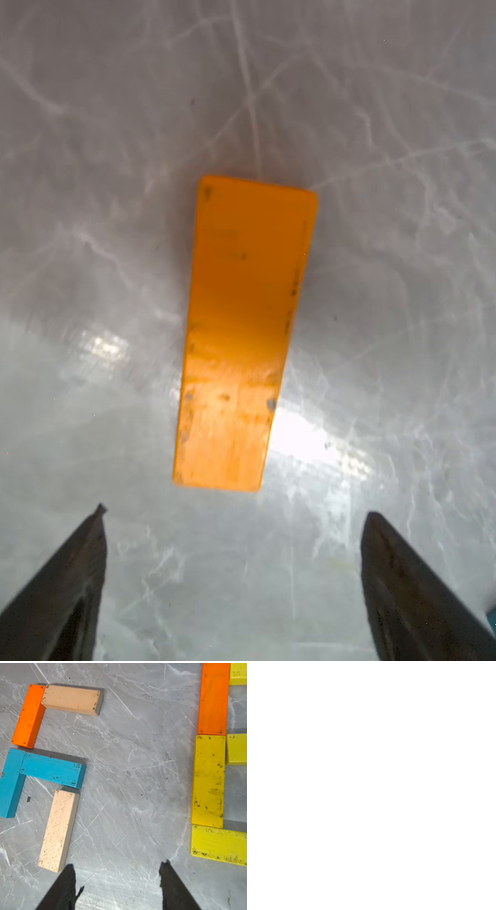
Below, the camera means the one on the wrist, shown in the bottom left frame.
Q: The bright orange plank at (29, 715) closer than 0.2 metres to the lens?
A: no
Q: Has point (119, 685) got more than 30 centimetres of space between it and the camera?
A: no
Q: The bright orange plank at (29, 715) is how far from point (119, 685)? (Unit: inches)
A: approx 5.4 inches
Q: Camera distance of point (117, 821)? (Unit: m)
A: I'd estimate 0.236 metres.
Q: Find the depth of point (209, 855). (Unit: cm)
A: Depth: 19.6 centimetres.
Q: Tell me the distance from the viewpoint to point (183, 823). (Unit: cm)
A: Around 21.8 centimetres.
